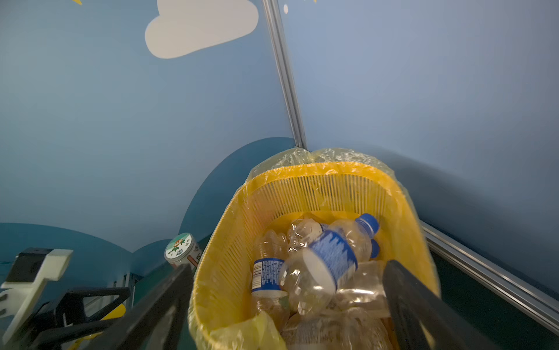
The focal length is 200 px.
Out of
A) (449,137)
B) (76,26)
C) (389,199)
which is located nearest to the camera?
(389,199)

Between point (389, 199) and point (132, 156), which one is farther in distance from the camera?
point (132, 156)

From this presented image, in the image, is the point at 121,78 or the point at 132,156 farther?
the point at 132,156

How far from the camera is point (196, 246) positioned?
568mm

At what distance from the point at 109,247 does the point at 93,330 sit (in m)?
0.456

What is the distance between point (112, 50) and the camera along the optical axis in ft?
1.453

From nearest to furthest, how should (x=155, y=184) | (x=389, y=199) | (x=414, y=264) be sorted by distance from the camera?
(x=414, y=264), (x=389, y=199), (x=155, y=184)

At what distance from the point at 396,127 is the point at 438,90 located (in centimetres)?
10.7

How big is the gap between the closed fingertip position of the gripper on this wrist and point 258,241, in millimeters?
256

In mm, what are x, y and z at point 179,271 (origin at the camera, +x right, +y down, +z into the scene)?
(-46, 47, 88)

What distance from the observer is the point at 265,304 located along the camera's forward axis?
0.279 metres

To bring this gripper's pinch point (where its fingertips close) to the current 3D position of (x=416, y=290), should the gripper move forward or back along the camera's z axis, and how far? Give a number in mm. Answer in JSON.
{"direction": "back", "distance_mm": 22}

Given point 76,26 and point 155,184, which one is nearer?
point 76,26

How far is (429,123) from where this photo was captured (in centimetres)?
35.8

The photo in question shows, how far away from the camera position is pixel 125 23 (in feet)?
1.440

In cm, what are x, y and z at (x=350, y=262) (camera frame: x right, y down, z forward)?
(9.7, 13.3, 27.2)

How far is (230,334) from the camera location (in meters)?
0.179

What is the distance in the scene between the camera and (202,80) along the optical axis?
550mm

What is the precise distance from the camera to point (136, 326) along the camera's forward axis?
0.063m

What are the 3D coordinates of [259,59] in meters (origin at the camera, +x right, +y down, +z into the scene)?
(-0.068, -0.292, 0.604)

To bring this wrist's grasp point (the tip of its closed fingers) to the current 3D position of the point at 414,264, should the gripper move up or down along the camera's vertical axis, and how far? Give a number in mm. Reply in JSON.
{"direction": "down", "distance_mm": 54}

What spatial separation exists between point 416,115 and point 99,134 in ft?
2.348

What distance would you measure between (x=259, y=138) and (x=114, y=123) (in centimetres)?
39.9

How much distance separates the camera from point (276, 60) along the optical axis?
62.5 cm

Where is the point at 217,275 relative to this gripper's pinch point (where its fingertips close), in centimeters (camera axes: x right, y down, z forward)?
(-8.0, 8.6, 15.4)

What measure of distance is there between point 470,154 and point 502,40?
0.163m

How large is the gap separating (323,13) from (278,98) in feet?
0.918
